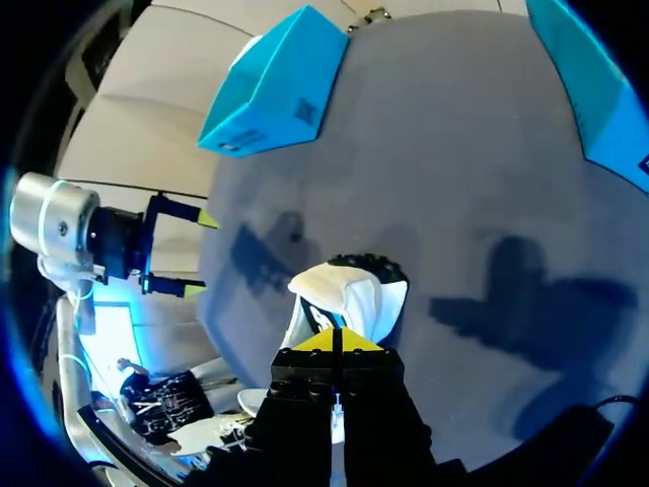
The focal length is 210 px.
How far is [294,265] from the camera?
35.5 cm

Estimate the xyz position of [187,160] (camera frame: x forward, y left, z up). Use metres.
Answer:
(1.167, 1.102, 0.647)

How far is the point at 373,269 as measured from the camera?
216mm

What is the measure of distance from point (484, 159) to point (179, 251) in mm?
1950

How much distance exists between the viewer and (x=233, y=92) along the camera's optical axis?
0.466m

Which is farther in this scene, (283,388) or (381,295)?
(381,295)

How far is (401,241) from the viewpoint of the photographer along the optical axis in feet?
0.794

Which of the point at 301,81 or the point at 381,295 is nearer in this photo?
the point at 381,295

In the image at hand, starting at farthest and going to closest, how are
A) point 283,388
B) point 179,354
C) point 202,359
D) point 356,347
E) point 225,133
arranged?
point 202,359 → point 179,354 → point 225,133 → point 356,347 → point 283,388

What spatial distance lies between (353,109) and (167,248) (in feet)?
5.799

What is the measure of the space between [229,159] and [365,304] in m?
0.662

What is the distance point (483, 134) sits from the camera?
0.177 meters

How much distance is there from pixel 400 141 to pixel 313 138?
0.165m

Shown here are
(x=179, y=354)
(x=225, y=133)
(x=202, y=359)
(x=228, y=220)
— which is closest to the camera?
(x=225, y=133)

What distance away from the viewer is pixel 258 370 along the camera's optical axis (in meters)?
0.428

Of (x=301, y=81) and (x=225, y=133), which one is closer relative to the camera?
(x=301, y=81)

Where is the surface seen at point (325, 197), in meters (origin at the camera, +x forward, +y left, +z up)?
(0.319, 0.021, 0.080)

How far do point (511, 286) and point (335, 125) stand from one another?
0.342 m

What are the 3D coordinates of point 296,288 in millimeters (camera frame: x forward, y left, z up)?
(174, 35, -32)

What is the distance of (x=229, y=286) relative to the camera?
52.4 cm

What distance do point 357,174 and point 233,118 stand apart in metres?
0.228

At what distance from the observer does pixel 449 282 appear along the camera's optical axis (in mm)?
204

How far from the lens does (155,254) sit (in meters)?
1.277
